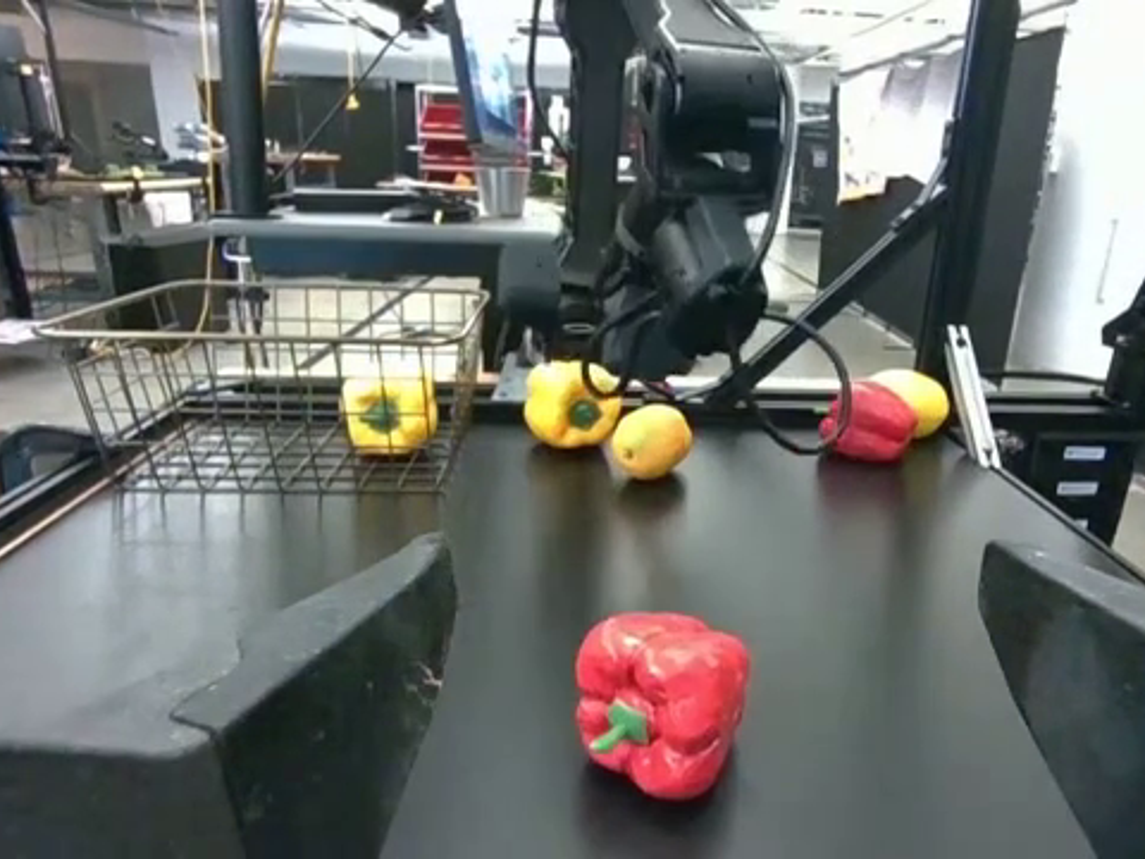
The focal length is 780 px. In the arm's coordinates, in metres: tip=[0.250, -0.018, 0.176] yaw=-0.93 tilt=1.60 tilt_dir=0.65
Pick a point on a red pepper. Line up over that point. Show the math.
Red pepper: at (664, 666)
Spot straight below the gripper: below the picture
Offset right in the picture ~ -0.001 m
Offset up in the picture ~ 0.163 m
Picture right, in the arm's axes = (cos(yaw), sin(yaw)) = (cos(-0.93), sin(-0.93)) = (0.598, -0.802)
Picture up, in the arm's axes = (-sin(yaw), cos(yaw)) = (0.802, 0.598)
Move = offset right * picture right + offset up * picture up = -0.001 * (0.598, -0.802) + 0.163 * (0.802, 0.598) = (0.130, 0.098) m
Target = tip + move = (0.250, -0.018) + (0.130, 0.098) = (0.380, 0.080) m
Length of the move = sqrt(0.130**2 + 0.098**2) = 0.163 m
Already lined up (within 0.02 m)? 0.163 >= 0.02, so no
